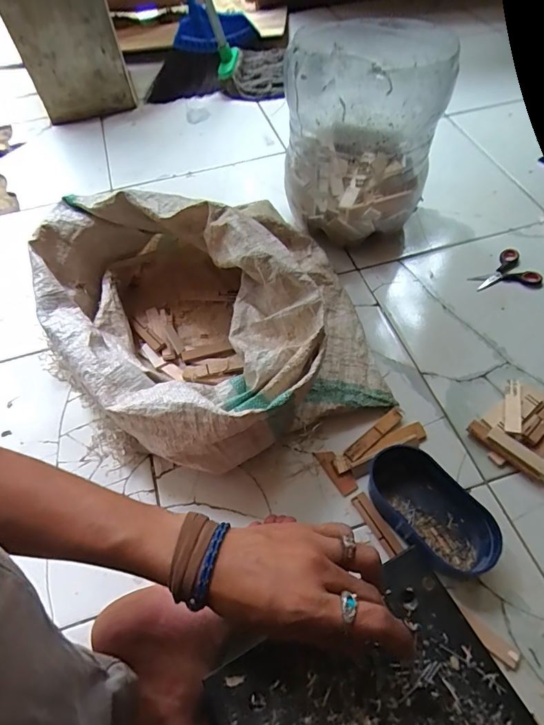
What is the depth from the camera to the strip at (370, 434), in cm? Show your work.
Edge pixels: (346, 458), (400, 412)
Physical size across the view ≈ 9.5 cm
Size in the image = sqrt((400 - 346)^2 + (458 - 412)^2) = 71 px
Focal length ≈ 420 px
Depth = focal length * physical size / size in the image = 420 * 9.5 / 71 = 56.2 cm
